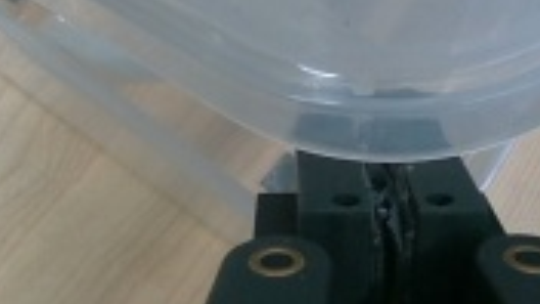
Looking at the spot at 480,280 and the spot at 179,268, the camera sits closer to the spot at 480,280.
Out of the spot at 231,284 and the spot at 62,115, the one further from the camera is the spot at 62,115.
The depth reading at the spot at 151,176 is 23.2 cm.
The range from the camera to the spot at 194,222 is 23.1 cm.
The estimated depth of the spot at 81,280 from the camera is 22.3 cm.
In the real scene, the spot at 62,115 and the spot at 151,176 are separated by 3.7 cm, point to point.
